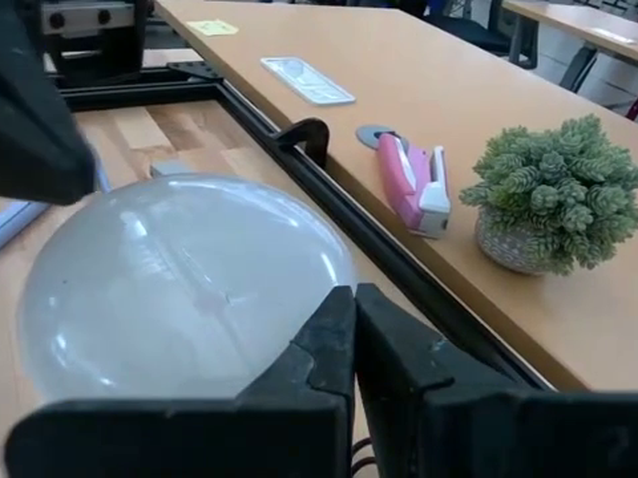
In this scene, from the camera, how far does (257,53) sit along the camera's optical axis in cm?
75.2

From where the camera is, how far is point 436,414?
0.053m

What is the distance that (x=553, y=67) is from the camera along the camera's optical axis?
227.8 cm

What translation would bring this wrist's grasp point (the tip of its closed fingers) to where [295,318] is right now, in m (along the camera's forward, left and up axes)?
(0.011, 0.014, -0.004)

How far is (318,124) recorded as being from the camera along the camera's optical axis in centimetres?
49.0

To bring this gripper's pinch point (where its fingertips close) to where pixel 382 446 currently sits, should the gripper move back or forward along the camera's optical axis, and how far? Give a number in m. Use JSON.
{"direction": "back", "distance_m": 0.030}

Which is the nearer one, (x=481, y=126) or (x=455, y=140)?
(x=455, y=140)

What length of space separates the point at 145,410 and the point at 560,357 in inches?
15.41

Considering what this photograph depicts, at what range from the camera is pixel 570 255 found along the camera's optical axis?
36.3 centimetres

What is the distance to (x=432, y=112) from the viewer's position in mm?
701

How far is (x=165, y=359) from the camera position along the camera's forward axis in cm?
11.1

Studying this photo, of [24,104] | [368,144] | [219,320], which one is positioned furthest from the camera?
[368,144]

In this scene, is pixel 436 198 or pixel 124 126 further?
pixel 124 126

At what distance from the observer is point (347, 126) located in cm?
59.9

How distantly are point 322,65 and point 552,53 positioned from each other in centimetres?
204.3

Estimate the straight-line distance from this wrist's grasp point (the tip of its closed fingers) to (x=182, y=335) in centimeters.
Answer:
4.5

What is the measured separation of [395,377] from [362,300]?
0.027 metres

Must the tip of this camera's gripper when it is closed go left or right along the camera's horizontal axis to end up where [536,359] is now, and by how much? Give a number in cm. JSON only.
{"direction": "right", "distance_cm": 17.1}

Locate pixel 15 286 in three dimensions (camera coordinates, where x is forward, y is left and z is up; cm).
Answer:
(29.6, 21.3, -3.3)

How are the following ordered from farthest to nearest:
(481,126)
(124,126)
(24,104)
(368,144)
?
1. (481,126)
2. (368,144)
3. (124,126)
4. (24,104)

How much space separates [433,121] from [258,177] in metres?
0.346

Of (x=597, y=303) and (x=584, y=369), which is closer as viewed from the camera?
(x=584, y=369)

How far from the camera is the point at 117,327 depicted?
0.375 feet

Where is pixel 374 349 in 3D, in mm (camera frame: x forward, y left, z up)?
(80, -10, -20)

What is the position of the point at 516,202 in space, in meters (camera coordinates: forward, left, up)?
(0.360, -0.162, 0.030)

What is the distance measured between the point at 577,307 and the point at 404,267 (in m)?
0.176

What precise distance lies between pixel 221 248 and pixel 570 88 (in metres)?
2.277
